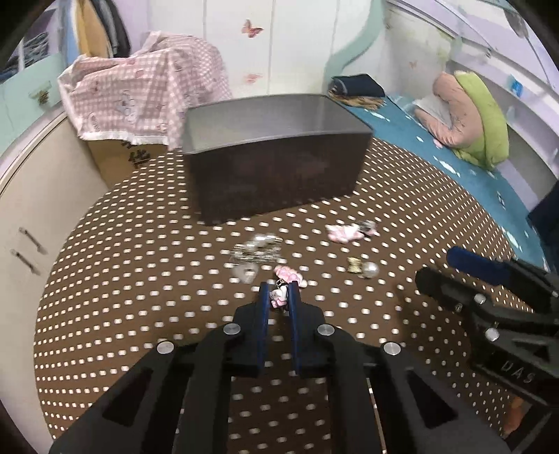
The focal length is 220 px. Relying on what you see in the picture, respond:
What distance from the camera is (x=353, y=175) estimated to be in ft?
0.574

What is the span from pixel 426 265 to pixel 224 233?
0.168 metres

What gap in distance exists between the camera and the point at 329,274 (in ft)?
0.479

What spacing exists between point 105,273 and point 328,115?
8.85 inches

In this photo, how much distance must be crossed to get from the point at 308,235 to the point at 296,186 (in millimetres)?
39

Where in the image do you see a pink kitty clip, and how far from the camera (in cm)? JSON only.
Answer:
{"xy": [346, 232], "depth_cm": 16.0}

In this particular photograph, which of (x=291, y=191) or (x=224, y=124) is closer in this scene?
(x=224, y=124)

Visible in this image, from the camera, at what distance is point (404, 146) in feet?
2.797

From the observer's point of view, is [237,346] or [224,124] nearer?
[237,346]

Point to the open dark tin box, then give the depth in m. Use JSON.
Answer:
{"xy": [276, 182], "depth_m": 0.154}

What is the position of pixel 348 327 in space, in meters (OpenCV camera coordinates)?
(0.042, 0.059, 0.123)

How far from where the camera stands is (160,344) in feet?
0.211

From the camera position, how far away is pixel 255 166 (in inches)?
5.37

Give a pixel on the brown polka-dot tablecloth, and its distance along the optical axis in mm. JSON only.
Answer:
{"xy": [140, 279], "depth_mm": 135}

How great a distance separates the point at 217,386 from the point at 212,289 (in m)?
0.091

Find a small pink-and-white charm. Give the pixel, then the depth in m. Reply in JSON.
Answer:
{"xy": [280, 295], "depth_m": 0.126}

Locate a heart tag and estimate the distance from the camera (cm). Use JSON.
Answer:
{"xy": [246, 277], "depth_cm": 14.2}

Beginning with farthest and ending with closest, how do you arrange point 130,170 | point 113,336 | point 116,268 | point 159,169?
point 130,170
point 159,169
point 116,268
point 113,336

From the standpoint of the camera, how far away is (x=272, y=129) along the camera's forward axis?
0.131 meters

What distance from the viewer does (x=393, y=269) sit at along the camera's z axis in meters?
0.149

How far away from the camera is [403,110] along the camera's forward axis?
3.980 feet

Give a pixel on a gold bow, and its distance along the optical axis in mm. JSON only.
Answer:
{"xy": [365, 268], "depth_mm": 141}

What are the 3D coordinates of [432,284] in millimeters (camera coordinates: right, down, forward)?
(94, 31, 107)
